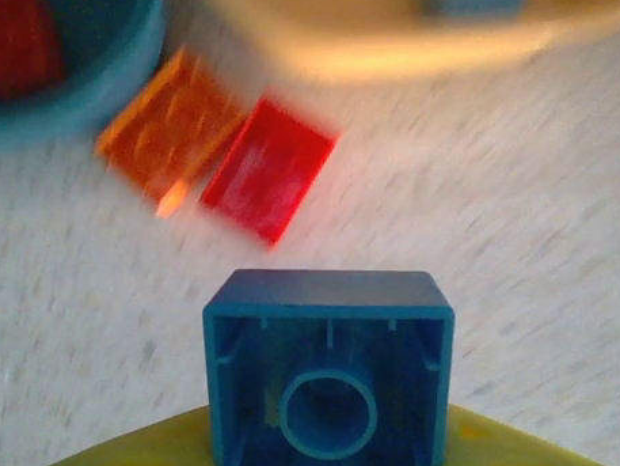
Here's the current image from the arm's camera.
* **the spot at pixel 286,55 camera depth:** 17cm.
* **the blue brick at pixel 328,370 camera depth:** 7cm.
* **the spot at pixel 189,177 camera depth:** 19cm.
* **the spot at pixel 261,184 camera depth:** 19cm.
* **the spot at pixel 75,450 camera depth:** 20cm.
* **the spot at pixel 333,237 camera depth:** 21cm.
